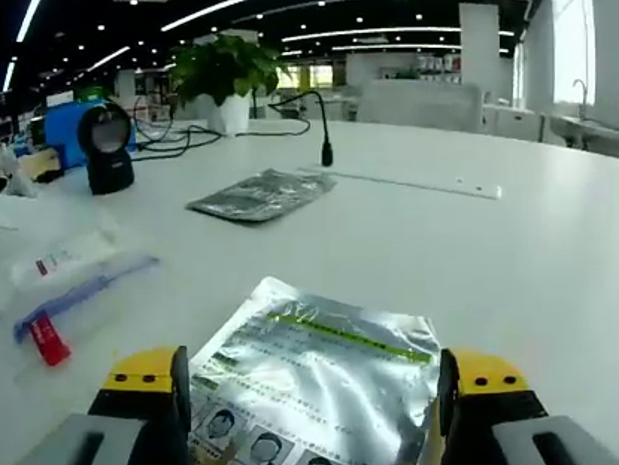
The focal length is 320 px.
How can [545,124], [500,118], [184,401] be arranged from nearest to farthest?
[184,401] → [545,124] → [500,118]

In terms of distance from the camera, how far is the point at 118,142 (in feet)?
1.330

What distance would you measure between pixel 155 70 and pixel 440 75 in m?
5.240

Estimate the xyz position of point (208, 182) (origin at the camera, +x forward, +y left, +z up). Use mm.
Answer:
(431, 145, 69)

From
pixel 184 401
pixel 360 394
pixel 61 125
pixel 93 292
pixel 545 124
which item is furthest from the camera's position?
pixel 545 124

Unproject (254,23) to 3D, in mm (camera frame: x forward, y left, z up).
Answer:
(4976, 1110, 3925)

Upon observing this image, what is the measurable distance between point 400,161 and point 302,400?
0.452 meters

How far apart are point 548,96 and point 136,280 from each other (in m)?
4.537

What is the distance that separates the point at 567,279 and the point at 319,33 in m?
6.008

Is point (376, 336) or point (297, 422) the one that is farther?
point (376, 336)

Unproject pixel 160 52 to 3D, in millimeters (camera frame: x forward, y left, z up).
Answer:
(4751, 2869, 3271)

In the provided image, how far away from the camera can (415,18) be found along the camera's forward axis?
465.2cm

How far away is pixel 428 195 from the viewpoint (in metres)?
0.351

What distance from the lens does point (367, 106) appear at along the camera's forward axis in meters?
1.068

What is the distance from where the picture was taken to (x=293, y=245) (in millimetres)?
260

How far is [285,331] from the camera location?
0.149 m

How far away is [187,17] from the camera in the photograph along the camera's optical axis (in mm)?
4184

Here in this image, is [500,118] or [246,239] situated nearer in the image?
[246,239]

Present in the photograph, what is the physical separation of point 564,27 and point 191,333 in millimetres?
4112

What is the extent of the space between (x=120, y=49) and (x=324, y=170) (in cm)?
675.5

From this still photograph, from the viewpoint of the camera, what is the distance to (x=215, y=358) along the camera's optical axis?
0.138 meters

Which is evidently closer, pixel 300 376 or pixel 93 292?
pixel 300 376

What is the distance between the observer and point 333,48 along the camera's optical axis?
16.372 ft
